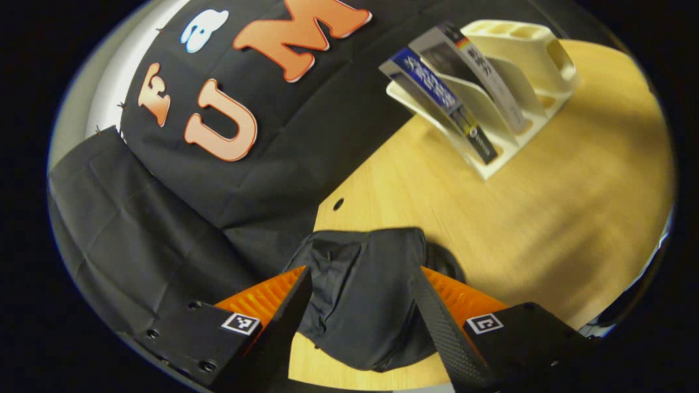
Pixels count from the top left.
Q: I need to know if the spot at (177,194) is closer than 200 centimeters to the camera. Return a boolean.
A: True
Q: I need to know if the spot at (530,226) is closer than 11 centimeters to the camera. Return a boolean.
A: False
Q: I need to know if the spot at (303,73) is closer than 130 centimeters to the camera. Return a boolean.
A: True
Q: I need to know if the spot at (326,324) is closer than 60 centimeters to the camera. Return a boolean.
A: True
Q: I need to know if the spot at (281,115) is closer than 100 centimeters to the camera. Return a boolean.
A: True
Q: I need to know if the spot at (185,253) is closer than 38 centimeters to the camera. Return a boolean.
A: False
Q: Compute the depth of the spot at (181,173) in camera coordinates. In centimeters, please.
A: 75.5
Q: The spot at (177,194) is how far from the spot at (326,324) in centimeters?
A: 100.8
